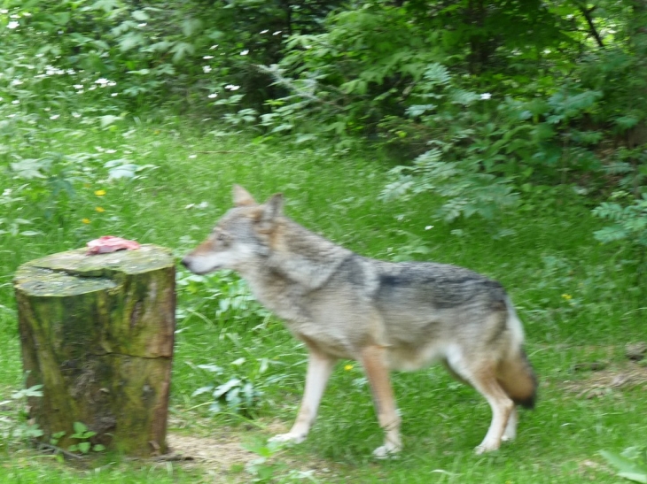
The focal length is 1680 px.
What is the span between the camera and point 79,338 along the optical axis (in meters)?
8.91

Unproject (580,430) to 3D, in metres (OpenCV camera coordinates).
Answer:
(1.65, 1.21, 10.78)

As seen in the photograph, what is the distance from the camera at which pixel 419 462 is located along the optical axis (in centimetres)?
999

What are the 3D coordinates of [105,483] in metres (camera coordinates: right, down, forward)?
(-1.12, 1.24, 8.61)

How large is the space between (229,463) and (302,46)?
44.5 feet

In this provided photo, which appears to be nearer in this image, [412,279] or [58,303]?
[58,303]

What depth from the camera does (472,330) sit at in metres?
10.8

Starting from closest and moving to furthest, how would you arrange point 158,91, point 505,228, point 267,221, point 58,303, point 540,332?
point 58,303
point 267,221
point 540,332
point 505,228
point 158,91

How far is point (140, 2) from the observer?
23.5m

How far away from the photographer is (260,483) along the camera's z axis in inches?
358

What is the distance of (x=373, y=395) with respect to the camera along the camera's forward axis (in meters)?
10.6

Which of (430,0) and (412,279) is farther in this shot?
(430,0)

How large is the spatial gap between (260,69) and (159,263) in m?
13.0

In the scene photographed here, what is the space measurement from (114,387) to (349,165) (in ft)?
36.3

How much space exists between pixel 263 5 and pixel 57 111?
324 centimetres

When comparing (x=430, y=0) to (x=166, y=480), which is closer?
(x=166, y=480)

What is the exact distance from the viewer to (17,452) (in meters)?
9.23

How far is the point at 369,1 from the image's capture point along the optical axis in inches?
775

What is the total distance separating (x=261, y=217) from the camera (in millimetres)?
10898

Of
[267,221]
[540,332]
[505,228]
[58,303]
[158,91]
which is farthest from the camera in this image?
[158,91]

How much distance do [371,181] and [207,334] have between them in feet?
20.5

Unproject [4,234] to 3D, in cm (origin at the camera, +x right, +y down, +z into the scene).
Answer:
(-273, -6, 1435)

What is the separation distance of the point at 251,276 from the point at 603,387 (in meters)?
2.89
